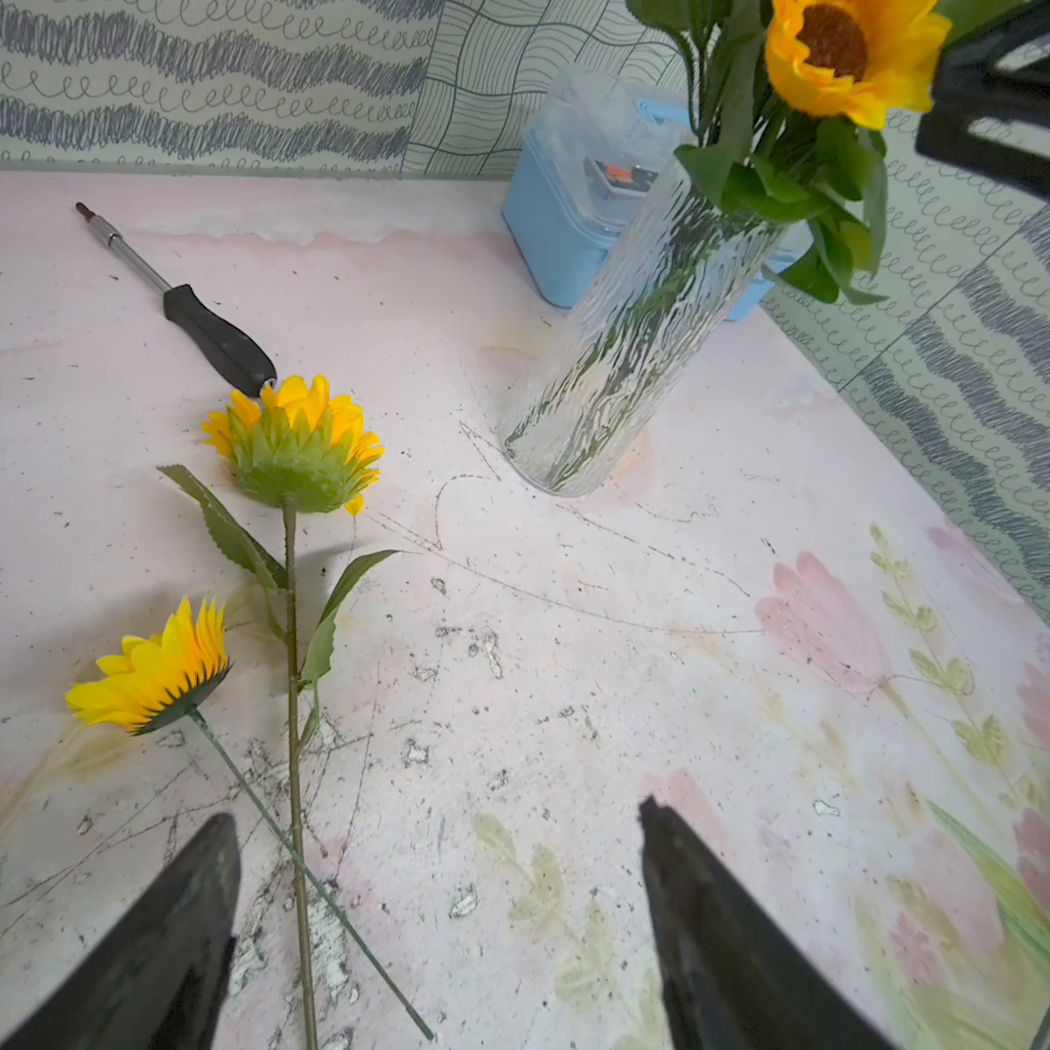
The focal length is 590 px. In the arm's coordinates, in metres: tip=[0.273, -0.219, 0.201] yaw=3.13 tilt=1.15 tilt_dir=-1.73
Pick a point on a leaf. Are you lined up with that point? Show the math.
Leaf: at (317, 661)
Going straight down, the gripper lands at: (302, 933)
Error right in the image ≈ -0.009 m, after correcting for the viewing angle (in raw pixels, the point is right of the landing spot)
Error up in the image ≈ 0.101 m
Image right, in the arm's axes = (cos(yaw), sin(yaw)) = (cos(3.13), sin(3.13)) = (-1.000, 0.012)
Image up, in the arm's axes = (-sin(yaw), cos(yaw)) = (-0.012, -1.000)
Move = error right × image right + error up × image up = -0.009 × (-1.000, 0.012) + 0.101 × (-0.012, -1.000) = (0.008, -0.101) m
New position = tip + move = (0.273, -0.219) + (0.008, -0.101) = (0.281, -0.320) m
Distance to move = √(0.008² + (-0.101)²) = 0.101 m
Lined up (within 0.02 m)? 0.101 ≥ 0.02, so no
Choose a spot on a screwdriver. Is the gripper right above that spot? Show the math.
Screwdriver: at (229, 347)
Going straight down, the gripper lands at: (302, 933)
Error right in the image ≈ -0.086 m
Error up in the image ≈ 0.270 m
Image right, in the arm's axes = (cos(yaw), sin(yaw)) = (cos(3.13), sin(3.13)) = (-1.000, 0.012)
Image up, in the arm's axes = (-sin(yaw), cos(yaw)) = (-0.012, -1.000)
Move = error right × image right + error up × image up = -0.086 × (-1.000, 0.012) + 0.270 × (-0.012, -1.000) = (0.083, -0.271) m
New position = tip + move = (0.273, -0.219) + (0.083, -0.271) = (0.356, -0.490) m
Distance to move = √(0.083² + (-0.271)²) = 0.283 m
Lined up (within 0.02 m)? 0.283 ≥ 0.02, so no
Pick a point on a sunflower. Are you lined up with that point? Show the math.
Sunflower: at (848, 52)
Going straight down, the gripper lands at: (302, 933)
Error right in the image ≈ 0.129 m
Error up in the image ≈ 0.232 m
Image right, in the arm's axes = (cos(yaw), sin(yaw)) = (cos(3.13), sin(3.13)) = (-1.000, 0.012)
Image up, in the arm's axes = (-sin(yaw), cos(yaw)) = (-0.012, -1.000)
Move = error right × image right + error up × image up = 0.129 × (-1.000, 0.012) + 0.232 × (-0.012, -1.000) = (-0.132, -0.230) m
New position = tip + move = (0.273, -0.219) + (-0.132, -0.230) = (0.141, -0.449) m
Distance to move = √((-0.132)² + (-0.230)²) = 0.265 m
Lined up (within 0.02 m)? 0.265 ≥ 0.02, so no
